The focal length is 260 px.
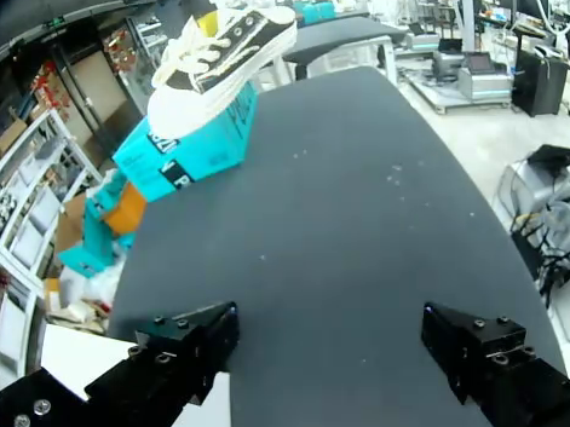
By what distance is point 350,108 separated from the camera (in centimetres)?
54.5

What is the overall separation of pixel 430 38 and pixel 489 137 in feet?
6.423

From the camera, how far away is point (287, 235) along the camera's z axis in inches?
14.29

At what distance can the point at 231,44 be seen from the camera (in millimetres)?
242

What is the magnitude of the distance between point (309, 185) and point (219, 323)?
34.0 centimetres

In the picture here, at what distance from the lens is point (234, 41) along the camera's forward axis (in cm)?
24.2

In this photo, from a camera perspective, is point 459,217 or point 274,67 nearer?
point 459,217

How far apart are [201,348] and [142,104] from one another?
431.1cm

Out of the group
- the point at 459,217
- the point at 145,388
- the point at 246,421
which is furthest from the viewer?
the point at 459,217

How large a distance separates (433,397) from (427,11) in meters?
4.773

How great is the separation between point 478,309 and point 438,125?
1.741 metres

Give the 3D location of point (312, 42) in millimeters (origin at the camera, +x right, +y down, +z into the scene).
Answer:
(120, -1003, 1260)

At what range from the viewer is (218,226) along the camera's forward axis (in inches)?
17.01

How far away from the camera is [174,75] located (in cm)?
24.6

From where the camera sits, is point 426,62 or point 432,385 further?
point 426,62

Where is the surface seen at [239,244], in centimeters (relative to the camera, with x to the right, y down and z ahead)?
(-7.1, 4.7, 38.6)

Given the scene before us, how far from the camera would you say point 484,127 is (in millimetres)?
1338

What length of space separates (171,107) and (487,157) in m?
1.642

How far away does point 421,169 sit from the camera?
1.150 ft

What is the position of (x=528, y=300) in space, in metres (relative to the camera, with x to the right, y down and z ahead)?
(0.262, 0.098, 0.173)

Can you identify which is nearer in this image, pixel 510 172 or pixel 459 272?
pixel 459 272

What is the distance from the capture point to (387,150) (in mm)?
406

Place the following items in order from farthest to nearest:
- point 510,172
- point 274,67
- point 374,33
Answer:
1. point 274,67
2. point 374,33
3. point 510,172
